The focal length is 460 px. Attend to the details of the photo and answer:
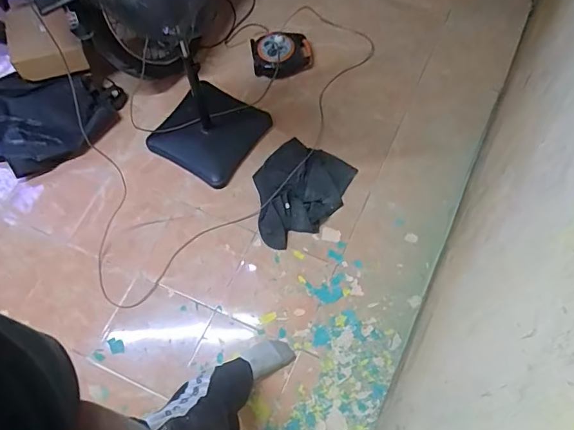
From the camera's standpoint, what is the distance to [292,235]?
1579 mm

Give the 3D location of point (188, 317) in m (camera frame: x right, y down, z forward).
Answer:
(-0.323, 0.337, 1.485)

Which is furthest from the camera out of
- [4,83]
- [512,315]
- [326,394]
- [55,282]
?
[4,83]

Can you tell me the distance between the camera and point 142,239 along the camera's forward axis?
1578 millimetres

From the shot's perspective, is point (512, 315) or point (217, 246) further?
point (217, 246)

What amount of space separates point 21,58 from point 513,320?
177.8cm

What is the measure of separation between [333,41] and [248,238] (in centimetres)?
91.7

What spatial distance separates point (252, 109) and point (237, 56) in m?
0.273

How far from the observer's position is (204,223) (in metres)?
1.613

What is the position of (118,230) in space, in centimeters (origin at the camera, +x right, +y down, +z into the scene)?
(-58.7, 5.6, 159.2)

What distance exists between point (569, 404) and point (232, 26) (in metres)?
1.909

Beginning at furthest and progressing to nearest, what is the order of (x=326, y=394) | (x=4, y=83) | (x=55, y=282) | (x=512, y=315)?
1. (x=4, y=83)
2. (x=55, y=282)
3. (x=326, y=394)
4. (x=512, y=315)

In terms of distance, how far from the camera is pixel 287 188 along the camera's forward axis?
1648mm

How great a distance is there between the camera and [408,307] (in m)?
1.449

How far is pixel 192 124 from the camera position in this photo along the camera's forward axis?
1.715m

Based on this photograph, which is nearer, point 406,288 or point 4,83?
point 406,288

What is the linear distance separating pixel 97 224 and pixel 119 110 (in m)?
0.483

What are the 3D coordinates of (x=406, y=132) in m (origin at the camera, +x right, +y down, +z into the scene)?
(0.442, -0.303, 1.735)

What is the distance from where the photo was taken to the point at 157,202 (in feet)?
5.350

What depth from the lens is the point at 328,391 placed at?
1.370 metres

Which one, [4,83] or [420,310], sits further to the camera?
[4,83]

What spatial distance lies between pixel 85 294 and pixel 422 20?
5.524ft

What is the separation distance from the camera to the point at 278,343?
1432 millimetres
